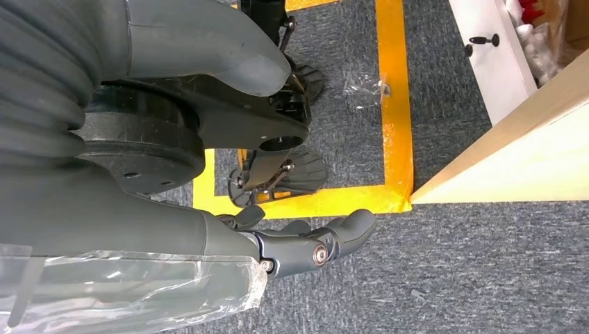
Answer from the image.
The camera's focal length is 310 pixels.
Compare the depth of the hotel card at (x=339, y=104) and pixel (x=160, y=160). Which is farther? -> not visible
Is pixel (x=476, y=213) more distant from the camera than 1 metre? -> nope
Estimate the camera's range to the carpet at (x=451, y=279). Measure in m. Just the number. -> 0.629
